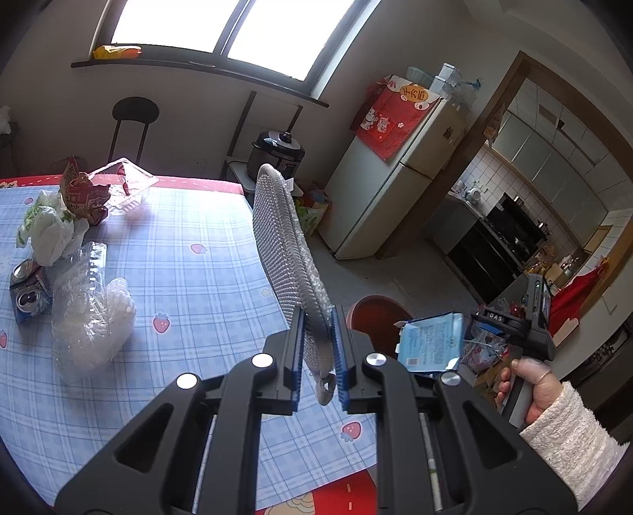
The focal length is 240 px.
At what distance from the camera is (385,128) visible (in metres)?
1.366

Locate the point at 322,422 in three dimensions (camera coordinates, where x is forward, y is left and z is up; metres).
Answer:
(0.258, -0.007, -0.215)

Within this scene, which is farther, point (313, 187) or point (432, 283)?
point (432, 283)

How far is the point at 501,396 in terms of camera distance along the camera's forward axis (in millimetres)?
218

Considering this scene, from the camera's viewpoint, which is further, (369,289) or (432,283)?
(432,283)

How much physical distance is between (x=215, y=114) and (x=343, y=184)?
3.262 ft

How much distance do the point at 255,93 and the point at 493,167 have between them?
333.6cm

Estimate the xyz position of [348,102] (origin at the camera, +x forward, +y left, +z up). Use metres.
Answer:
(1.451, -0.217, 1.051)

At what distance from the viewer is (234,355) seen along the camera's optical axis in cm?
29.3

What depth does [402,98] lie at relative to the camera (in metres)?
1.246

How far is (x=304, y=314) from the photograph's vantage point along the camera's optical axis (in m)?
0.106

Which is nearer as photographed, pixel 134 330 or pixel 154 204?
pixel 134 330

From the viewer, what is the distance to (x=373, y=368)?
7.2cm

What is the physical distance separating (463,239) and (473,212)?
14.94 inches

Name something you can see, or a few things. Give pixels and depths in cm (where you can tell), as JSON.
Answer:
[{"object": "round-backed black chair", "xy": [136, 109], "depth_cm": 67.8}, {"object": "bubble-wrap sheet", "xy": [281, 237]}, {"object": "table", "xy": [206, 253], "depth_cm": 39.2}, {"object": "wide window", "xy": [222, 35]}]

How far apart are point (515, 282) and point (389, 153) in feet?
7.643

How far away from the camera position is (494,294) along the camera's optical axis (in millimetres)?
2472

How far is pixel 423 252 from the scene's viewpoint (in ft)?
9.114
